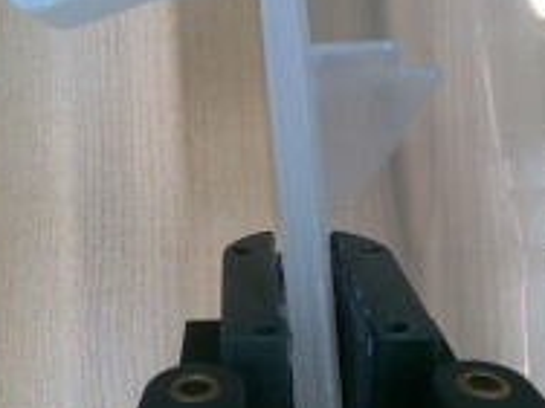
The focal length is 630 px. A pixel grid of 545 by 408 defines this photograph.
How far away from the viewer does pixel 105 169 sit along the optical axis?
6.94 inches

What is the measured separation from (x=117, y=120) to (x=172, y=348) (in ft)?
0.22

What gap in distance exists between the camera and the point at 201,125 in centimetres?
17.9

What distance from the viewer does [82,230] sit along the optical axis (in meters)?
0.17

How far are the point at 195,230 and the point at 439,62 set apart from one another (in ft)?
0.27

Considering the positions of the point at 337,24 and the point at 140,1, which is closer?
the point at 140,1

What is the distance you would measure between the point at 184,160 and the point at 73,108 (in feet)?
0.12

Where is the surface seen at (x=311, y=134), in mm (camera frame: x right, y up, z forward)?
(4, 7, 69)

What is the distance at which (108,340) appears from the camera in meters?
0.17

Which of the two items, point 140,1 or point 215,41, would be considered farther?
point 215,41

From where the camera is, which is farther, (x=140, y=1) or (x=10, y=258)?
(x=10, y=258)

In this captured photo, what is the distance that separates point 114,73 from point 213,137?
0.113ft

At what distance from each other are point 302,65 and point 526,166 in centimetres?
12.6

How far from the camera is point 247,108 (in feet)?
0.59

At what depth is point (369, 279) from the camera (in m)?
0.08

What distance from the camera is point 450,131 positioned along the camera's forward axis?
179mm

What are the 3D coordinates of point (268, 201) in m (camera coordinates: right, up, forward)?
(-0.001, 0.001, 0.175)

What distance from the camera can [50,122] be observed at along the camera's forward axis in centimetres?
17.9

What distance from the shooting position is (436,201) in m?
0.17

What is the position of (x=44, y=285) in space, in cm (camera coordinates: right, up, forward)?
(-6.3, -2.2, 17.0)

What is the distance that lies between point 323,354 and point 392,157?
117 millimetres
